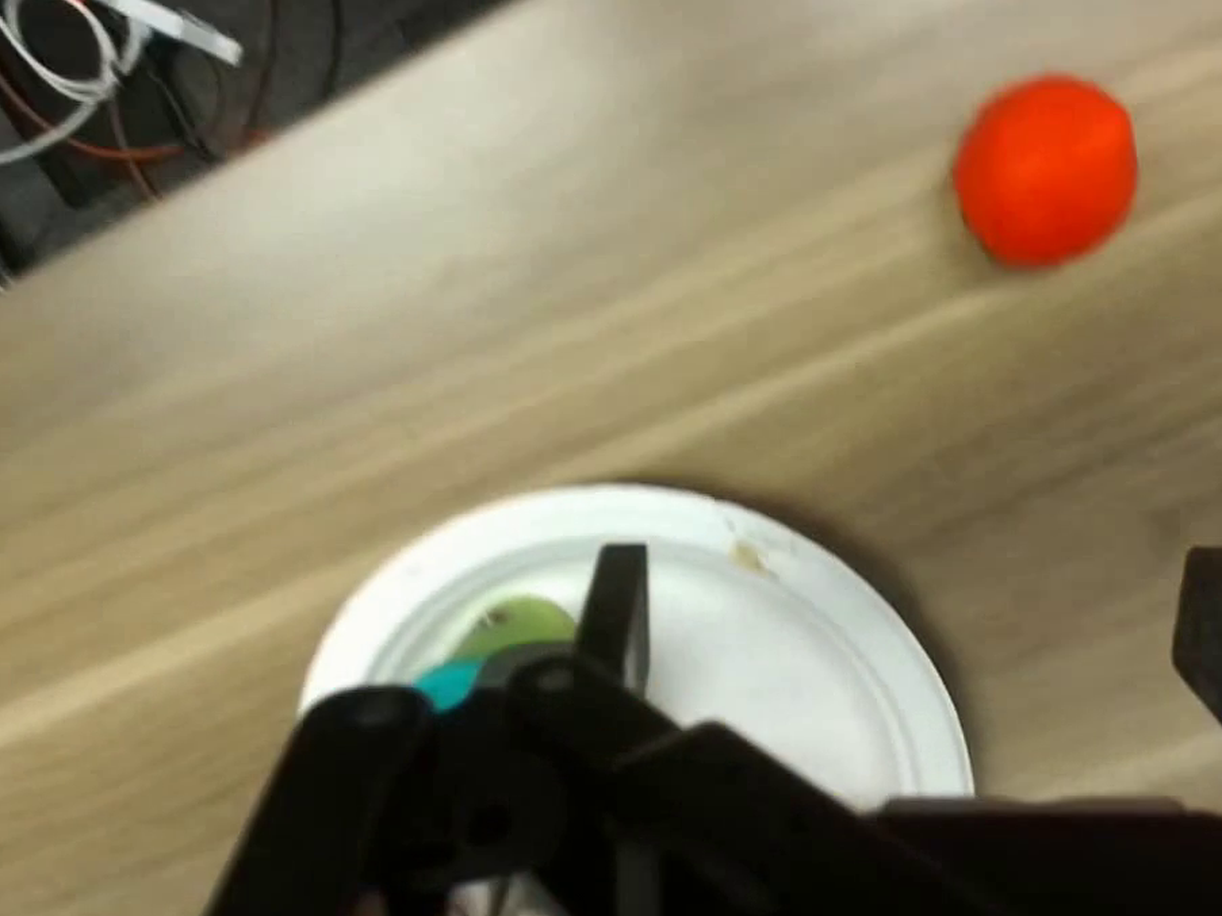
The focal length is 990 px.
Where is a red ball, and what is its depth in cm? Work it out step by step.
Position in the image: (1046, 172)
Endpoints: (958, 200), (1132, 142)
Size in pixels = sqrt((1132 - 958)^2 + (200 - 142)^2) = 183 px
Actual size ≈ 4.2 cm
Depth = focal length * actual size / size in pixels = 990 * 4.2 / 183 = 22.7 cm
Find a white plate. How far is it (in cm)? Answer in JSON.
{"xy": [788, 656], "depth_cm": 31.9}
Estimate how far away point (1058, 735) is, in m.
0.320
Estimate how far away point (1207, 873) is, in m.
0.087
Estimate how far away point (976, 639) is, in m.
0.313
